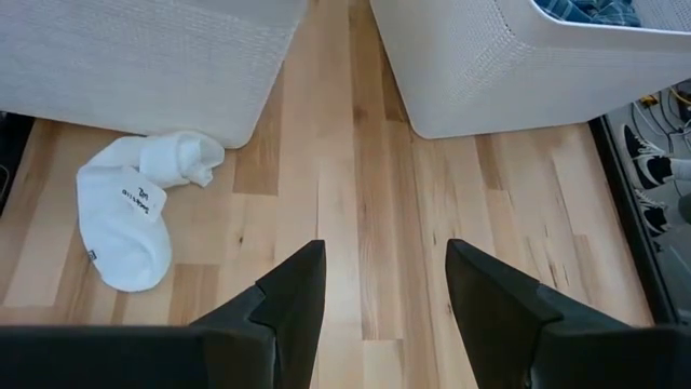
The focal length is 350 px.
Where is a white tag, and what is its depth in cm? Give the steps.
Position in the image: (145, 196)
Opposite edges: (122, 180), (161, 209)
Size in pixels = √((161 - 122)² + (209 - 180)²) = 49 px
Physical size ≈ 4.1 cm
Distance from the camera = focal length · physical size / size in pixels = 350 · 4.1 / 49 = 29.3 cm
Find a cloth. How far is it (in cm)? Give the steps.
Position in the image: (125, 238)
Opposite edges: (98, 269), (166, 135)
Size in pixels = √((166 - 98)² + (269 - 135)²) = 150 px
Physical size ≈ 12.9 cm
Distance from the camera = focal length · physical size / size in pixels = 350 · 12.9 / 150 = 30.1 cm
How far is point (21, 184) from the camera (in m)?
0.306
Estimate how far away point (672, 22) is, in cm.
45.1
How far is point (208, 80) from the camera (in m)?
0.233
